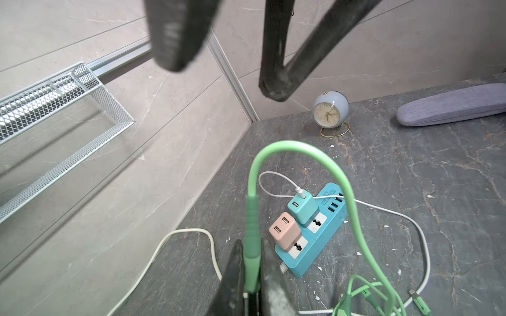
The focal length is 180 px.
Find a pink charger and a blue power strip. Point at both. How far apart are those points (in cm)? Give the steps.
Pink charger: at (285, 232), depth ≈ 26.8 cm
Blue power strip: at (332, 208), depth ≈ 30.6 cm
Offset in the image plane ≈ 9.1 cm
Depth offset = 30.6 - 26.8 = 3.8 cm
Distance = √(offset in the image plane² + depth offset²) = √(9.1² + 3.8²) = 9.9 cm
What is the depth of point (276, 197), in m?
0.424
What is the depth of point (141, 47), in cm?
51.7
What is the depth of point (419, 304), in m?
0.203
